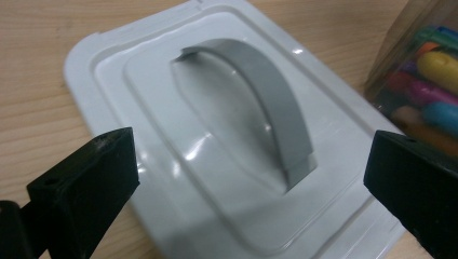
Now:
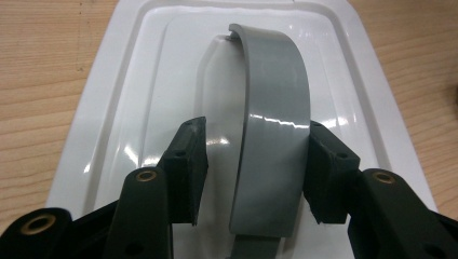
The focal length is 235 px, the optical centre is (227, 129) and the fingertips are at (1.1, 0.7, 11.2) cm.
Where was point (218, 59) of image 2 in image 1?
[183, 77]
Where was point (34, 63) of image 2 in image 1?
[20, 82]
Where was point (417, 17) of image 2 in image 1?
[340, 29]
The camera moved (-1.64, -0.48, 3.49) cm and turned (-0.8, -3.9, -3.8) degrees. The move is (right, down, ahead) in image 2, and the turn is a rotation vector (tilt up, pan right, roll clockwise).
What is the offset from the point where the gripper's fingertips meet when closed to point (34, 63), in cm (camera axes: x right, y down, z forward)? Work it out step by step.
Match in image 1: (20, 82)
Lens distortion: small
Corrected for the turn = (20, 82) rotated by (0.8, 3.9, 3.8) degrees = (50, 69)
Shift in x = 50 − 34 = 16 px
Pixels from centre = 50 − 227 = -177 px
Depth = (focal length × move right − pixels from centre × move ahead) ÷ shift = (235 × (-1.64) − (-177) × 3.49) ÷ 16 = (-385.4 − (-617.73)) ÷ 16 = 232.33 ÷ 16 = 14.5 cm
Right of the camera ≈ -12.1 cm
Down from the camera ≈ -4.2 cm
From the fingertips = (right, down, depth) − fingertips = (-12.1, -4.2, 14.5) − (1.1, 0.7, 11.2) = (-13.2, -4.9, 3.3) cm
Between the fingers? no
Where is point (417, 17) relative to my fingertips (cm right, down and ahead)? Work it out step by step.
Match in image 1: (340, 29)
Lens distortion: small
Corrected for the turn = (340, 29) rotated by (0.8, 3.9, 3.8) degrees = (368, 30)
Shift in x = 368 − 417 = -49 px
Pixels from centre = 368 − 227 = 141 px
Depth = (focal length × move right − pixels from centre × move ahead) ÷ shift = (235 × (-1.64) − 141 × 3.49) ÷ (-49) = (-385.4 − 492.09) ÷ (-49) = -877.49 ÷ (-49) = 17.9 cm
Right of the camera = (x − centre x) × depth ÷ focal length = (417 − 227) × 17.9 ÷ 235 = 14.5 cm
Down from the camera = (y − centre y) × depth ÷ focal length = (17 − 129) × 17.9 ÷ 235 = -8.5 cm
From the fingertips = (right, down, depth) − fingertips = (14.5, -8.5, 17.9) − (1.1, 0.7, 11.2) = (13.4, -9.2, 6.7) cm
Between the fingers? no
